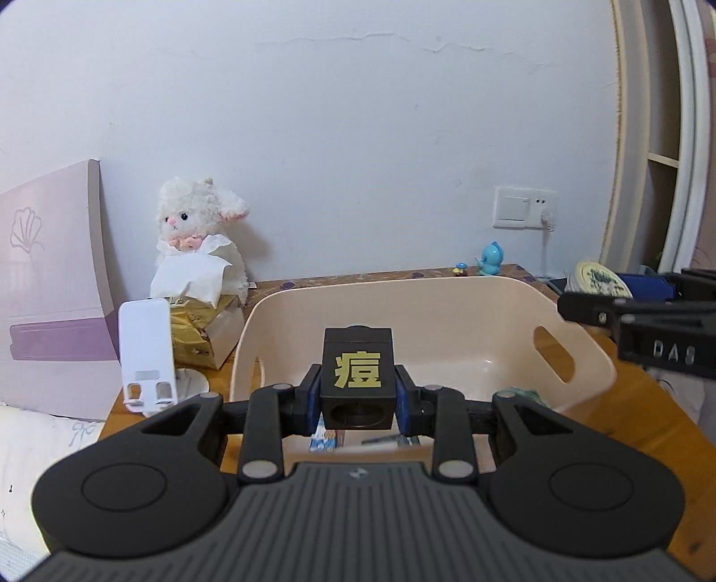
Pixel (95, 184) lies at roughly 457 mm from the camera.
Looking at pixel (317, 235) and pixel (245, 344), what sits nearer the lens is pixel (245, 344).
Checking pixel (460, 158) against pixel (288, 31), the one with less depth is pixel (288, 31).
